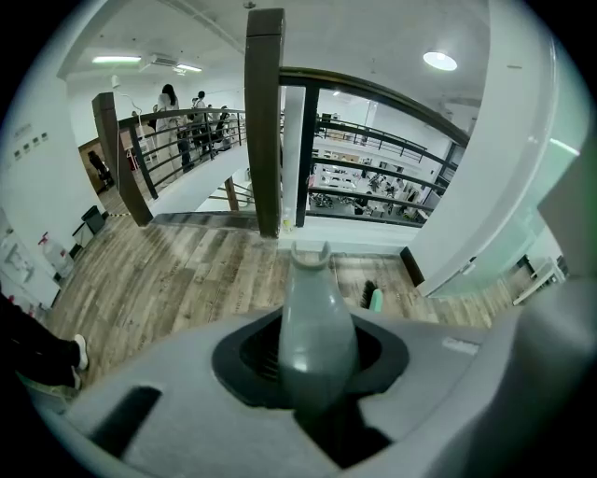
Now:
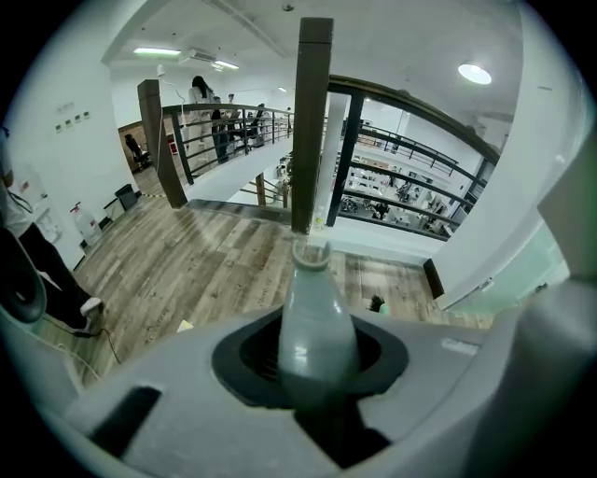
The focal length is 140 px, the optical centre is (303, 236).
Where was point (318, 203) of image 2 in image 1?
[284, 205]
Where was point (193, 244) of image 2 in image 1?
[161, 263]
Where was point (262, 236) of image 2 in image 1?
[230, 246]
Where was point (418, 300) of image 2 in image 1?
[398, 290]
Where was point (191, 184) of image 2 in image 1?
[156, 198]
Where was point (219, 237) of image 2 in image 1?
[187, 252]
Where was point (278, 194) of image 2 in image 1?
[251, 197]
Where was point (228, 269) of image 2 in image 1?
[198, 286]
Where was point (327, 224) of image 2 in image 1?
[297, 225]
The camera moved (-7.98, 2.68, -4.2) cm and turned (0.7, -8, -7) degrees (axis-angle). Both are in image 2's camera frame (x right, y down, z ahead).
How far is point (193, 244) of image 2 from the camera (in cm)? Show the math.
In image 1: (161, 263)
Lens distortion: too large to triangulate
Estimated depth ≈ 97.7 cm
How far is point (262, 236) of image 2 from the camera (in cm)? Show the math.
In image 1: (230, 246)
Lens distortion: small
With the camera's turn undone = (230, 246) rotated by (-0.7, 8, 7) degrees = (253, 240)
Shift in x = 253 - 262 = -9 px, too small to triangulate
Estimated depth ≈ 110.3 cm
